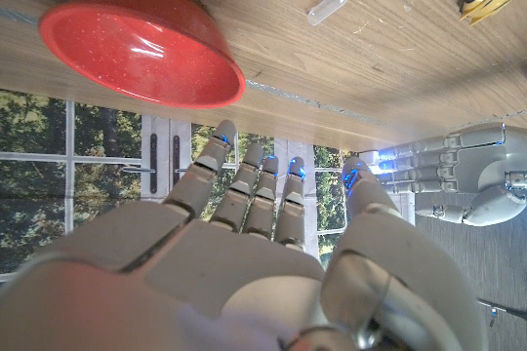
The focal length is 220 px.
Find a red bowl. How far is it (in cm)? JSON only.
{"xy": [144, 45], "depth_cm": 23.0}
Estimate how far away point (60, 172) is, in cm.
41.9
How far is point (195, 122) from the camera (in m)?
0.529
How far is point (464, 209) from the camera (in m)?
0.308
